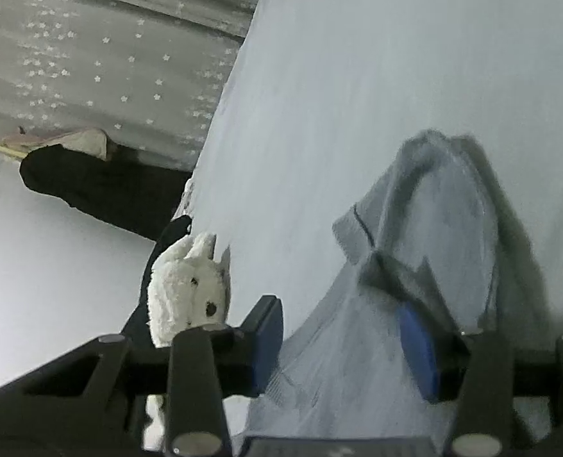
Q1. What is the true 3D distance from the point at [188, 305] to the point at [0, 46]? Tell me briefly.
A1. Straight line: 2.32 m.

Q2. Which is nearest the camera out of the point at [68, 443] and the point at [188, 305]? Tell me briefly.
A2. The point at [68, 443], by the look of it.

Q3. Find the real distance, not the image one, between the point at [153, 47] and the point at [166, 60]. Tell me briefly.
A3. 0.10 m

Q4. I'd like the distance from the camera to the point at [196, 60]. Tell me briefly.
A4. Somewhere near 2.32 m.

Q5. How much distance lies between the point at [196, 60] and the point at [68, 443], point to point? Tell me briefly.
A5. approx 2.47 m

Q6. Estimate the distance between the camera and the point at [153, 47]. Tell me briefly.
A6. Somewhere near 2.25 m.

Q7. Please report the distance between the lens and the point at [155, 2]. Tell me briefly.
A7. The depth is 2.08 m.

Q8. Tell me the distance from the viewpoint to the point at [0, 46]. Tell me briefly.
A8. Looks like 2.15 m.

